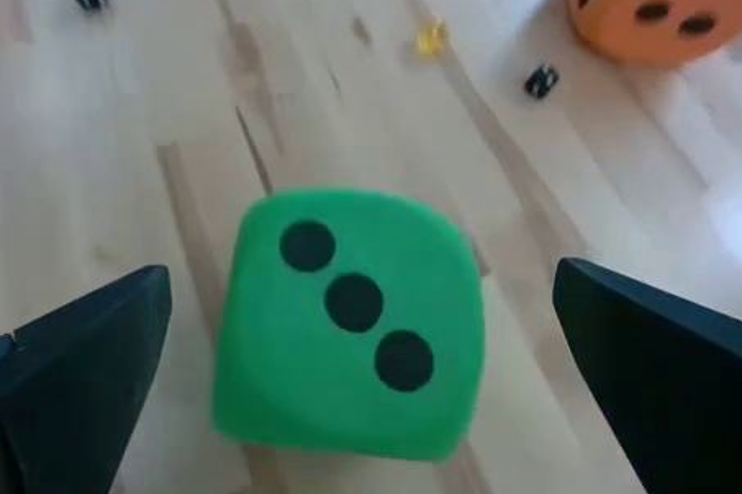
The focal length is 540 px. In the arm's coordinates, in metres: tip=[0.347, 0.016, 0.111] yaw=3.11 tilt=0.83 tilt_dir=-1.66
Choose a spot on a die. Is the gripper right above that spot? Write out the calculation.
Die: at (352, 321)
Where the gripper would land: (350, 342)
Gap right in the picture ≈ 0.001 m
Gap up in the picture ≈ 0.006 m
Picture right, in the arm's axes = (cos(yaw), sin(yaw)) = (cos(3.11), sin(3.11)) = (-1.000, 0.032)
Picture up, in the arm's axes = (-sin(yaw), cos(yaw)) = (-0.032, -1.000)
Move = gap right × picture right + gap up × picture up = 0.001 × (-1.000, 0.032) + 0.006 × (-0.032, -1.000) = (-0.001, -0.006) m
Goal = tip + move = (0.347, 0.016) + (-0.001, -0.006) = (0.346, 0.010) m
Distance to move = √((-0.001)² + (-0.006)²) = 0.006 m
Lined up (within 0.02 m)? 0.006 < 0.02, so yes
